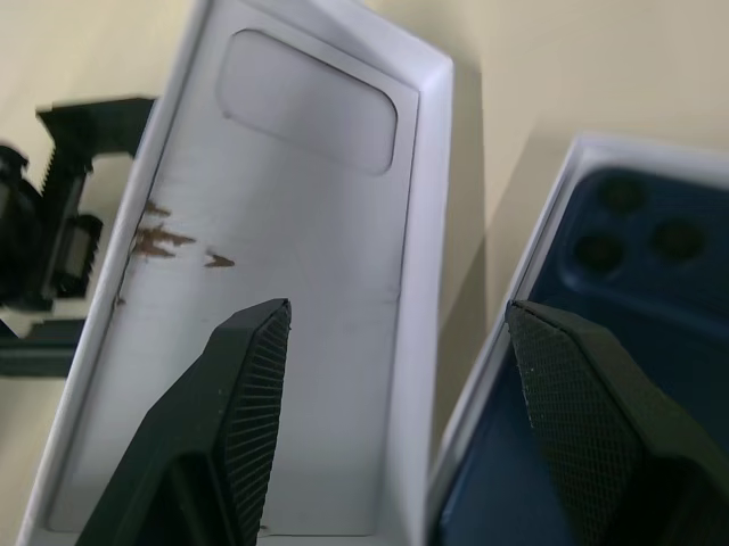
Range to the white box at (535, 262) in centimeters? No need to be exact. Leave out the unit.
15
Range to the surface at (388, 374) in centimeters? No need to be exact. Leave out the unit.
15
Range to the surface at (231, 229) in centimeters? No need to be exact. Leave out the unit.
13
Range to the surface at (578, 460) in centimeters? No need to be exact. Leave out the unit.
7
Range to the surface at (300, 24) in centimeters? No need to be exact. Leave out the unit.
17
